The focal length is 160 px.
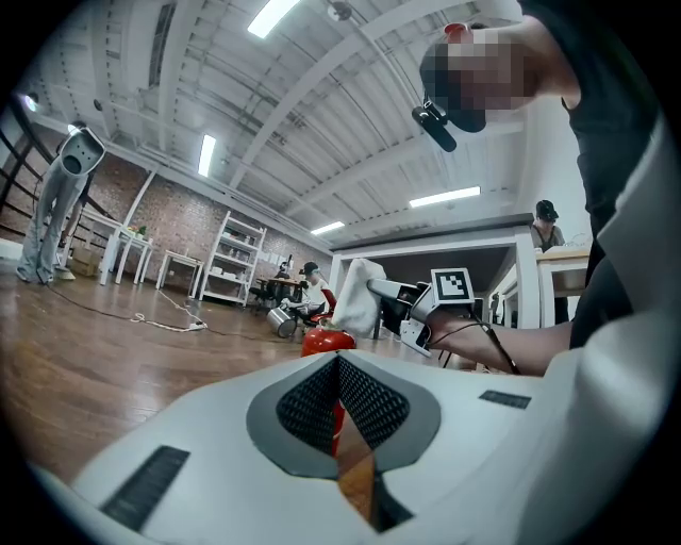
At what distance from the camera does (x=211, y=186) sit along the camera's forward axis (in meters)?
3.131

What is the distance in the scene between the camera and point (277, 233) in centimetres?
467.3

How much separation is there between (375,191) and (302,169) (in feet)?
5.394

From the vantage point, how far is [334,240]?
5.825 metres

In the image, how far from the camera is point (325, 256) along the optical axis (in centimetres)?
614.6

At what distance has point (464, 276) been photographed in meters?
0.236

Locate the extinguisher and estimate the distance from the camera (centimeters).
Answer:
(326, 341), 32.3 centimeters

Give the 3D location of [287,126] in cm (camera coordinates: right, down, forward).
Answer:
(-83.7, -234.4, 202.3)

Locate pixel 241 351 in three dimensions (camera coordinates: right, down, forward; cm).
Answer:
(-71.8, 60.1, 99.1)

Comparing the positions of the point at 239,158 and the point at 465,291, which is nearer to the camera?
the point at 465,291

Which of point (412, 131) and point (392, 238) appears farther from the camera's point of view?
point (412, 131)

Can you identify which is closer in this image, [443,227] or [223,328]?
[443,227]

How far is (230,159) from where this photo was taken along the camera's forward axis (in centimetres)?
267.5

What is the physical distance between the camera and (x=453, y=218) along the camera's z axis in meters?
3.570

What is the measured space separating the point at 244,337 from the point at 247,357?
1.577 ft

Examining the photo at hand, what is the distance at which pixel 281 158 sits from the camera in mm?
2710

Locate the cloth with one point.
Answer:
(358, 298)

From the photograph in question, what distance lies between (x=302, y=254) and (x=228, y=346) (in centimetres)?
450.0

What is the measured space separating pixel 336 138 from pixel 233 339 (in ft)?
10.170
